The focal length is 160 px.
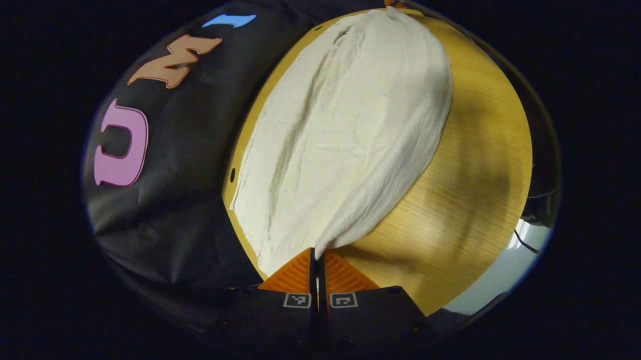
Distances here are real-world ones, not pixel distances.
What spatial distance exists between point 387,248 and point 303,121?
236 millimetres

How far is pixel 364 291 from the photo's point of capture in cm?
6.8

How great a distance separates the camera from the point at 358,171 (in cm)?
16.4

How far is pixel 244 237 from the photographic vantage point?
366mm

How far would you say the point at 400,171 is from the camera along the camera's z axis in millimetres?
128

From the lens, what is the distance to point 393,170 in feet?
0.419

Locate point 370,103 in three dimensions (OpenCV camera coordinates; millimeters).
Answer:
(60, -107, 163)

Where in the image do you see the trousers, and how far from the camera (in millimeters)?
(345, 130), 185 millimeters

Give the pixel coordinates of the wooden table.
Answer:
[465,200]

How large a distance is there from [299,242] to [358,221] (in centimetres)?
11.0

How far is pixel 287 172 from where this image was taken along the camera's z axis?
10.11 inches

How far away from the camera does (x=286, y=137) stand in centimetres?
26.2

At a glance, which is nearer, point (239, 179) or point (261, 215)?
point (261, 215)

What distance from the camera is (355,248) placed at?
0.519ft

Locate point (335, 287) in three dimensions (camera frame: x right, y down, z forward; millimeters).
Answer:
(10, 77, 82)

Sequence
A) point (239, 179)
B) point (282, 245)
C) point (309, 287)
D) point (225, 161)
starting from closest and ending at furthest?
point (309, 287), point (282, 245), point (239, 179), point (225, 161)

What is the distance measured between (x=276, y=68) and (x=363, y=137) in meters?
0.636

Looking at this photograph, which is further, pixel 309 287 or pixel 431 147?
pixel 431 147

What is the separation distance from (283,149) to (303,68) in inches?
9.24
